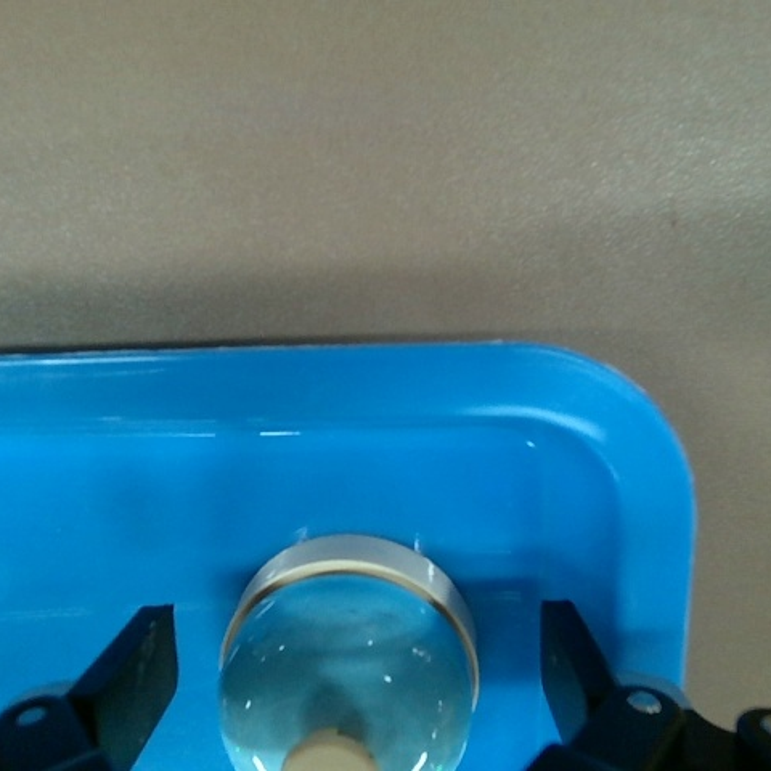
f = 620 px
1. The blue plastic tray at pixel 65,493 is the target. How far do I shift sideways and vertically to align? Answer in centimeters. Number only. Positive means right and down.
(-7.3, -3.4)
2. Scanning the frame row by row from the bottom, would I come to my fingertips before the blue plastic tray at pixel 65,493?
yes
